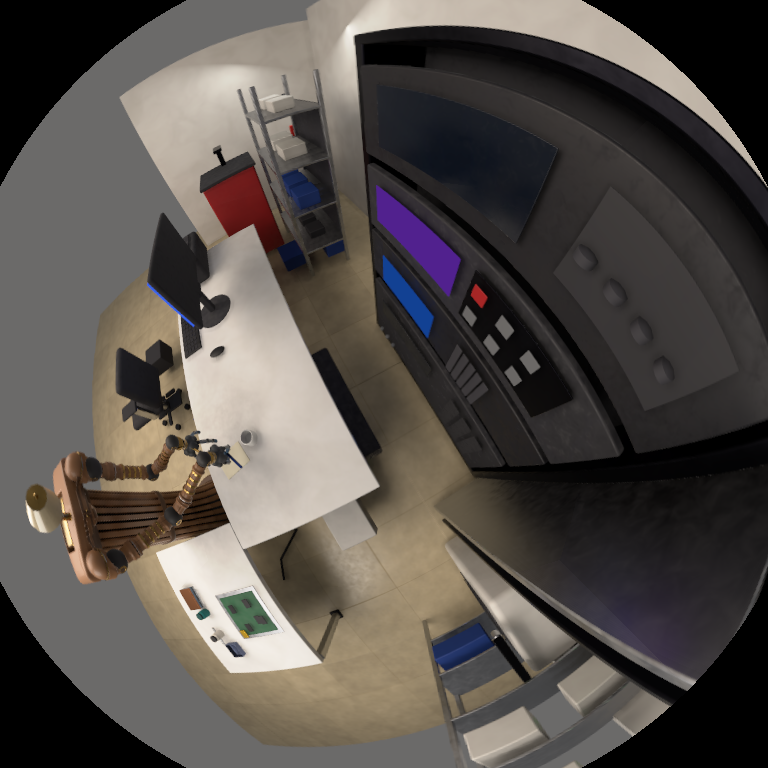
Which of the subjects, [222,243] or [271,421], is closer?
[271,421]

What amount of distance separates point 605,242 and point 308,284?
2.91 meters

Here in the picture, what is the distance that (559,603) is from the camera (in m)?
0.33

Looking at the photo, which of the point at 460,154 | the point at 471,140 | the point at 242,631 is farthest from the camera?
the point at 242,631

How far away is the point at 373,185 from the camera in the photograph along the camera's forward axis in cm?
97.4

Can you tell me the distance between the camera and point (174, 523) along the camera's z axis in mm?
907

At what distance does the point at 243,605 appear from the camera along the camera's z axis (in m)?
1.12

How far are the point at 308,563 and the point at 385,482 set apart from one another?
1.05 m

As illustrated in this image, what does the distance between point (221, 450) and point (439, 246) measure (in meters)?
1.43

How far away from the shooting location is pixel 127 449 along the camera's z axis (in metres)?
2.16

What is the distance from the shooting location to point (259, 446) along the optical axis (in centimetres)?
148.1

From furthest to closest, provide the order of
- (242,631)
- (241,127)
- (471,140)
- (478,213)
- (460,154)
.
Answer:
(241,127) → (242,631) → (478,213) → (460,154) → (471,140)

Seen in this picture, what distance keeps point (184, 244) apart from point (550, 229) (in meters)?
2.33

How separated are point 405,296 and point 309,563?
2270mm

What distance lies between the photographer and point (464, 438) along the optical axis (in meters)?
1.69

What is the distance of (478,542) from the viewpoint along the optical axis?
36.11 inches

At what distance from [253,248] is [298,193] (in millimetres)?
676

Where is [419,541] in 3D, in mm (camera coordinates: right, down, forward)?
(303, 1345, 1930)

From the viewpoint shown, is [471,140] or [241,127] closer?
[471,140]

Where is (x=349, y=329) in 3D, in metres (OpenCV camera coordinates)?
(-0.346, -0.546, 2.556)

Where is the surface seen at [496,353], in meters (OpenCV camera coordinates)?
(0.393, -0.106, 0.847)

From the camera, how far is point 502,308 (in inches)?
27.41

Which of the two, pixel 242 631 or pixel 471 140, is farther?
pixel 242 631
